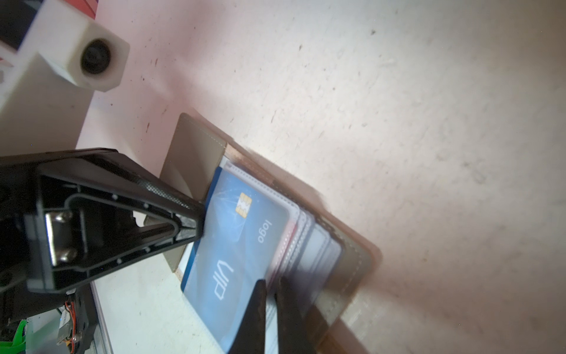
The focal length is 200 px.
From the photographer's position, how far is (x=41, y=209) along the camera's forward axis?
9.6cm

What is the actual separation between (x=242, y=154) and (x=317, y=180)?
5.1cm

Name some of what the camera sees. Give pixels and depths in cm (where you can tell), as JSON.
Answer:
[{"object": "clear sleeves", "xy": [315, 245]}, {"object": "blue card", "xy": [241, 245], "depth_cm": 10.6}, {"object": "grey card holder", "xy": [352, 275], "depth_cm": 8.4}]

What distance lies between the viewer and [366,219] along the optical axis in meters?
0.082

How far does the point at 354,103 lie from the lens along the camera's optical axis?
85 mm

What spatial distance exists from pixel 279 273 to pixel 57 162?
4.99 inches

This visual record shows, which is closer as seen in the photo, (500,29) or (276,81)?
(500,29)

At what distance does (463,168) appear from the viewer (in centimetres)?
6.5

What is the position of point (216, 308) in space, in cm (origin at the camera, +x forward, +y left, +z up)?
(11.5, 3.2, -7.2)

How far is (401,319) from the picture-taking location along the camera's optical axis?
0.074 meters

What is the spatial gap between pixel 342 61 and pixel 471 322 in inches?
3.97

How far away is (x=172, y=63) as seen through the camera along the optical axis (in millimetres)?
180

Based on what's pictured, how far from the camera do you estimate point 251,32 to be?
0.120 meters

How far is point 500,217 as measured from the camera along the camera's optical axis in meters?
0.060

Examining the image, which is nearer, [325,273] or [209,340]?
[325,273]

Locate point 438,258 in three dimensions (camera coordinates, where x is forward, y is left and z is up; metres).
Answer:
(0.068, -0.057, -0.027)

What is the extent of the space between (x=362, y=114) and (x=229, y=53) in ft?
0.320

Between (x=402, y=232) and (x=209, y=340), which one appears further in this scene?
(x=209, y=340)
